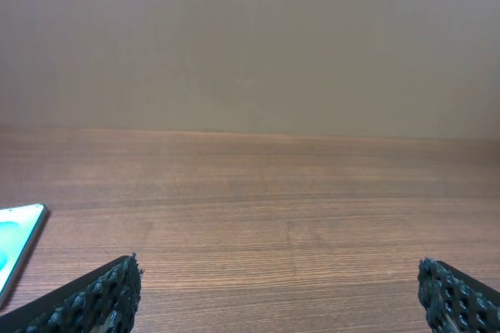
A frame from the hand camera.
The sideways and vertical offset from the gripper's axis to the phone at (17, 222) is 0.300 m left and 0.129 m down.
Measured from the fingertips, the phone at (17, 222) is 0.382 m away.
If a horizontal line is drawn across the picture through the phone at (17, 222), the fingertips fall below it.
